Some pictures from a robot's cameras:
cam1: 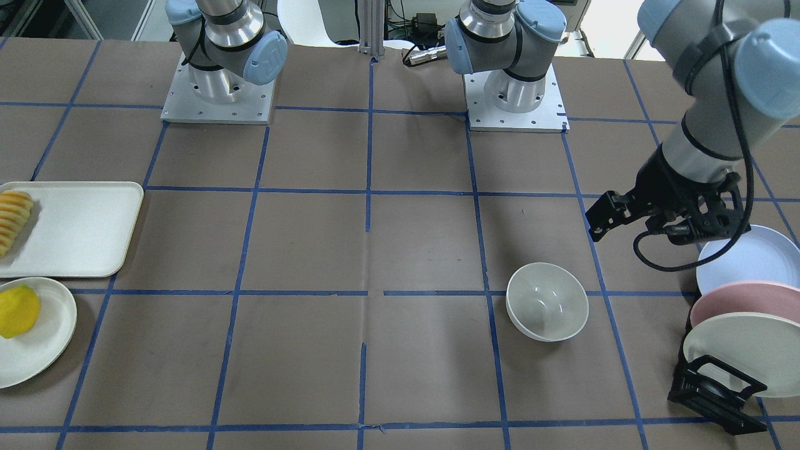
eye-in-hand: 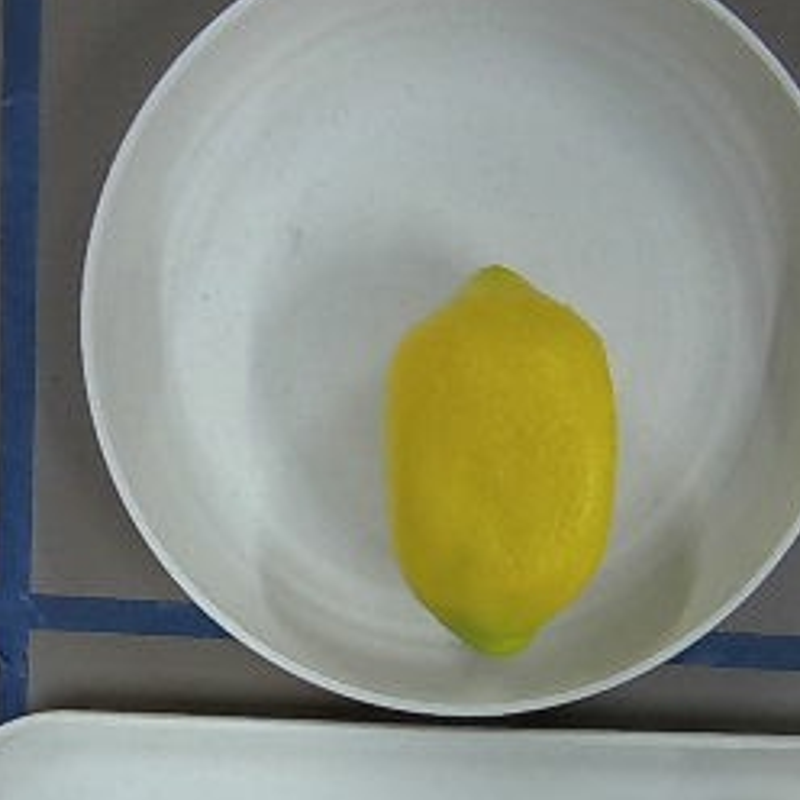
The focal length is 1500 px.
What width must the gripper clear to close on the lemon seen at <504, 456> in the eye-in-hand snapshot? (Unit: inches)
2.2

